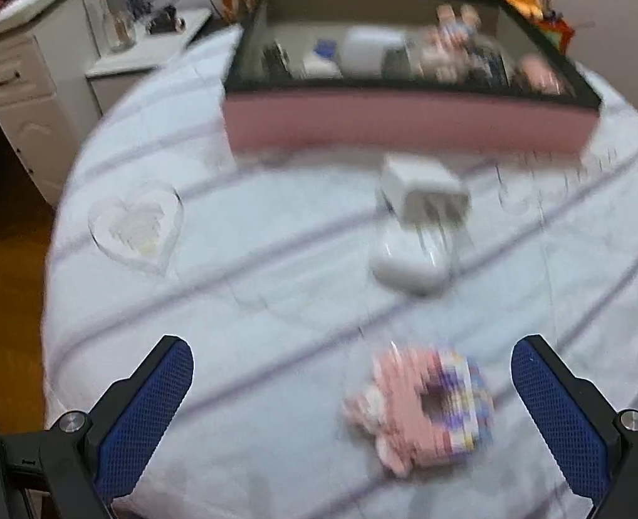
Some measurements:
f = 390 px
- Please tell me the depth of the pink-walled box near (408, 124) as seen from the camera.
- approx. 24.6 centimeters
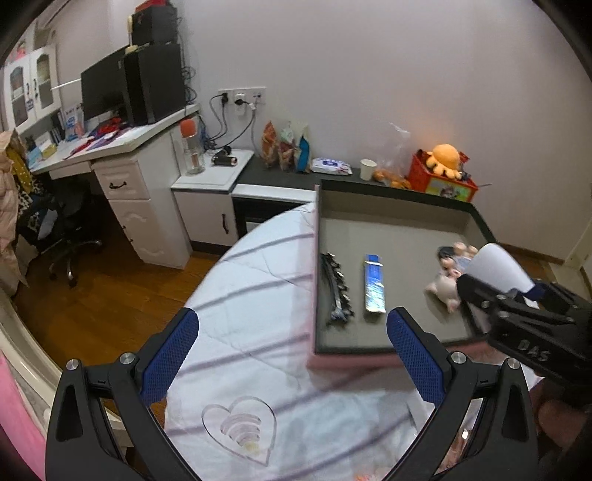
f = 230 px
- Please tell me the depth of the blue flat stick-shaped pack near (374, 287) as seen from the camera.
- approx. 23.6 centimeters
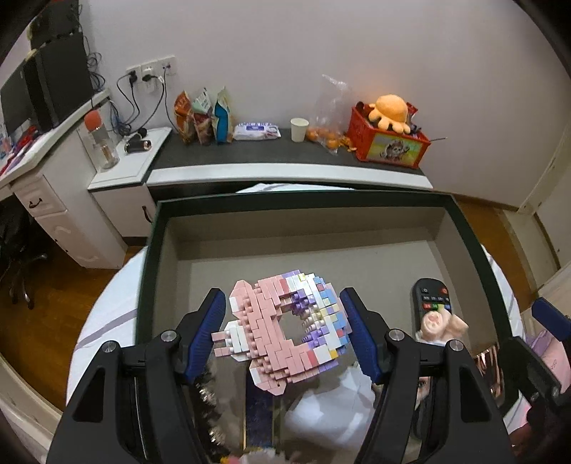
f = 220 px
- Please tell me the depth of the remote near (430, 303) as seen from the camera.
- approx. 15.6 centimeters
